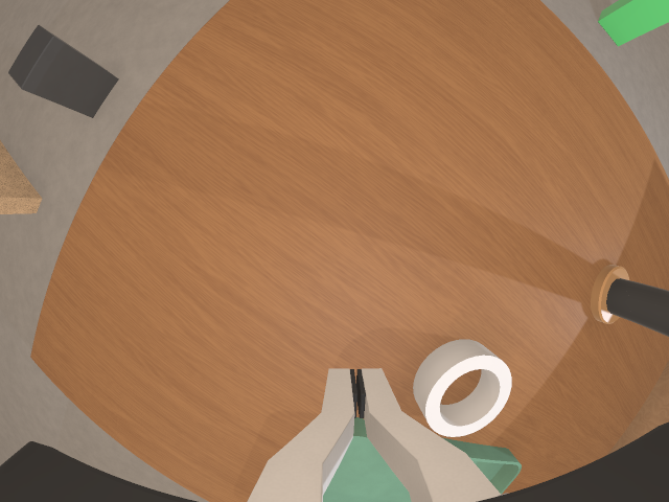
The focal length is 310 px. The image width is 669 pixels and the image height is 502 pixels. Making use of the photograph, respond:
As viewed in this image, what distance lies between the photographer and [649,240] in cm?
34.4

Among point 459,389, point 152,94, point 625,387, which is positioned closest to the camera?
point 152,94

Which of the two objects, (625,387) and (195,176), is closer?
(195,176)

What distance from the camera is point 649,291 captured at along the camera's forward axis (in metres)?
0.25

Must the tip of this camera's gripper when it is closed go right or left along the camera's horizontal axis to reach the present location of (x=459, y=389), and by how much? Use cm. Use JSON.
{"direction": "right", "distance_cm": 14.9}

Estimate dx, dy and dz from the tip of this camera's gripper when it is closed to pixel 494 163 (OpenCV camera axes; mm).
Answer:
(176, -152, 200)

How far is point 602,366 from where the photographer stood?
362mm

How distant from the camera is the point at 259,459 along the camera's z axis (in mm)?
340

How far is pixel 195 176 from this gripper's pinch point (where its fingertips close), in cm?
27.3

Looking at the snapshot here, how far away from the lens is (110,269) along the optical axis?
303mm

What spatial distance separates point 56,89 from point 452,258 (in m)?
1.12

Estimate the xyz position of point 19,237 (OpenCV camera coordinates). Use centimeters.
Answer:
(-135.7, -5.6, 84.2)

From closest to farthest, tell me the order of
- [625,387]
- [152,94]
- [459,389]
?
[152,94] < [459,389] < [625,387]

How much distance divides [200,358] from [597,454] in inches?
31.30

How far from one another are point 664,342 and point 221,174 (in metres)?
0.88

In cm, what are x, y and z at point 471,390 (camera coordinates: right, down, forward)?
(17.7, 17.9, 34.5)

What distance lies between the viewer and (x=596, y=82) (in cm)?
31.0

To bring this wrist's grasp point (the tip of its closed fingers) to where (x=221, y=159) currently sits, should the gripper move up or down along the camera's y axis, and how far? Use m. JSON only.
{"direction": "up", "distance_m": 0.146}

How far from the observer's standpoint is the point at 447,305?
1.080ft

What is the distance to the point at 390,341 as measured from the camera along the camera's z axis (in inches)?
12.98

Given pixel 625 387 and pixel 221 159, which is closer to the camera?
pixel 221 159

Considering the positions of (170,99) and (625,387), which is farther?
(625,387)

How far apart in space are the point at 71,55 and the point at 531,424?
1383mm

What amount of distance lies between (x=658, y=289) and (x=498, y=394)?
0.26 metres

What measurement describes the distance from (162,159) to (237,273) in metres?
0.15

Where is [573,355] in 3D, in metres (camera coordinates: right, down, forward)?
(0.360, 0.157, 0.352)

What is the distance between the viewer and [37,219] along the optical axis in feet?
2.76
